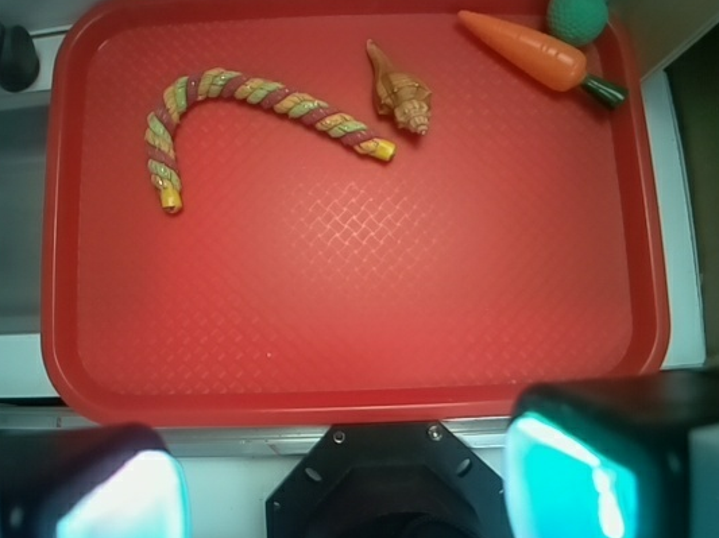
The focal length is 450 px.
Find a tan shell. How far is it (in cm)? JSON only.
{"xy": [401, 89], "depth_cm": 28.0}
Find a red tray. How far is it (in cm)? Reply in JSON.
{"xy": [343, 316], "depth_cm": 29.0}
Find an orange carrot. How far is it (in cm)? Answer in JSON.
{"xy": [534, 49], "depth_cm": 28.9}
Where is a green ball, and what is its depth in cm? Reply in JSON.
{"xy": [578, 14], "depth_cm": 28.3}
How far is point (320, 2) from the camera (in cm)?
29.8
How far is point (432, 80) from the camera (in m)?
0.305
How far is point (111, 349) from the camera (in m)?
0.284
